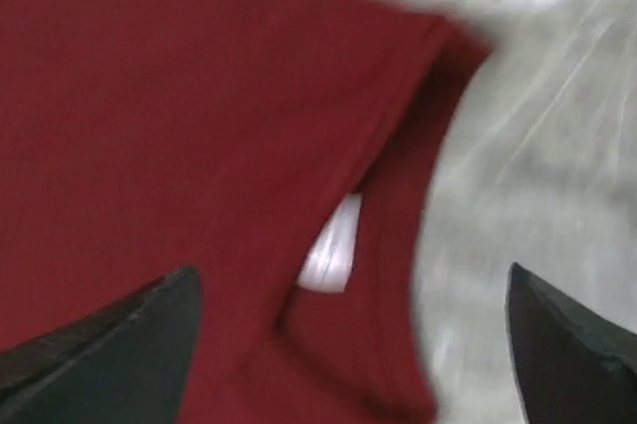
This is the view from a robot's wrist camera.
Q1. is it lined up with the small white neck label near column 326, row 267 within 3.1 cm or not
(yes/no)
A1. no

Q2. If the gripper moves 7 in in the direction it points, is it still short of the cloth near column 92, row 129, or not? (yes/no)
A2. no

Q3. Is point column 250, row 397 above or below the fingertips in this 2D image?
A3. In the 2D image, point column 250, row 397 is below the fingertips.

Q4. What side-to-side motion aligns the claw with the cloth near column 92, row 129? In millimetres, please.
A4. 107 mm to the left.

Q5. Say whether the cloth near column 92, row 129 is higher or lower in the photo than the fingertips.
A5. In the photo, the cloth near column 92, row 129 appears higher than the fingertips.

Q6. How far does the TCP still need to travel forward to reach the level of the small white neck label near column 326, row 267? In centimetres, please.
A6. Still 5.5 cm.

